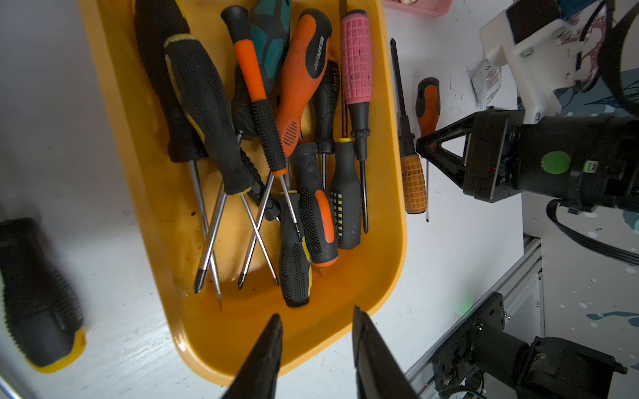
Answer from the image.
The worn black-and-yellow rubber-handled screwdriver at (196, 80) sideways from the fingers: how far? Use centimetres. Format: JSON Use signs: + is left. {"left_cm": 6.2}
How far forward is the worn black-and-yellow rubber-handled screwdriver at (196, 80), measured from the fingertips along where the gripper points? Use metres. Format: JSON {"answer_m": 0.064}
